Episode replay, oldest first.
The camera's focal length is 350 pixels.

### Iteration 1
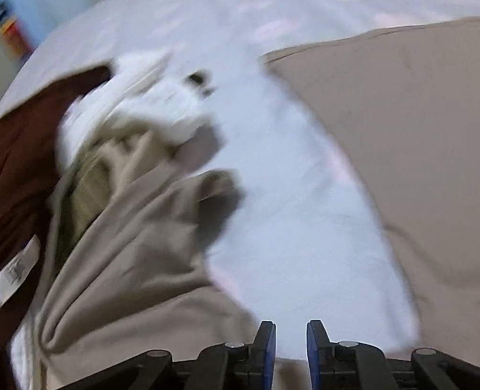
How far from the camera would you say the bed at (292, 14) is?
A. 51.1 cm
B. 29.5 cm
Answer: A. 51.1 cm
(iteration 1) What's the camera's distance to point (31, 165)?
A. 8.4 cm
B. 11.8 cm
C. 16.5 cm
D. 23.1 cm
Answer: D. 23.1 cm
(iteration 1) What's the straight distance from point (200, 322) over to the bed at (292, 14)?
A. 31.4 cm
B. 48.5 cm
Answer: B. 48.5 cm

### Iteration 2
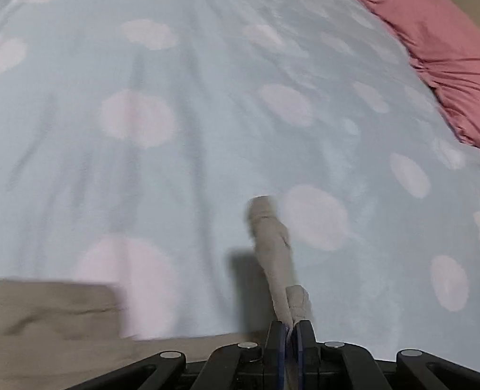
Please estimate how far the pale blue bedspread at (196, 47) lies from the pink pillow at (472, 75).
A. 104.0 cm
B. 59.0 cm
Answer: B. 59.0 cm
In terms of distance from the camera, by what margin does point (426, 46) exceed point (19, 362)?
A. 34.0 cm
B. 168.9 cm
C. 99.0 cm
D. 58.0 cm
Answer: D. 58.0 cm

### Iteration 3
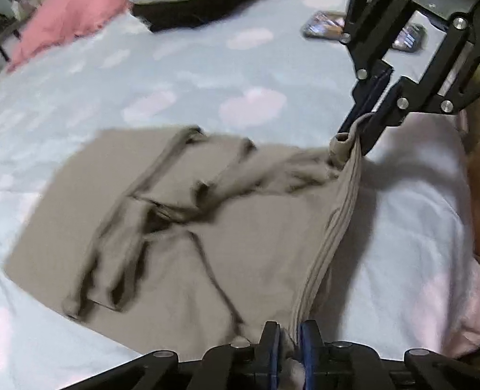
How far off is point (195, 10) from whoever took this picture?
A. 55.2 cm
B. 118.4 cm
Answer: A. 55.2 cm
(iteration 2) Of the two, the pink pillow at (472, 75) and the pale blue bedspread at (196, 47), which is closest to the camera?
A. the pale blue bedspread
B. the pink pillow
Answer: A. the pale blue bedspread
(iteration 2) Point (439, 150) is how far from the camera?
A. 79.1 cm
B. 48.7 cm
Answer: B. 48.7 cm
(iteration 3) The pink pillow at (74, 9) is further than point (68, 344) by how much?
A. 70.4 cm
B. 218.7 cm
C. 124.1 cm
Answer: A. 70.4 cm
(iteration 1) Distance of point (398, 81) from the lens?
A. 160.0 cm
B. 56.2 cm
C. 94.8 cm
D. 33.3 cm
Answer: D. 33.3 cm
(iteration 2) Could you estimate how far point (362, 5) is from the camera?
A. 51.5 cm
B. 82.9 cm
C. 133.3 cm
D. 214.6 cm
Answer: B. 82.9 cm
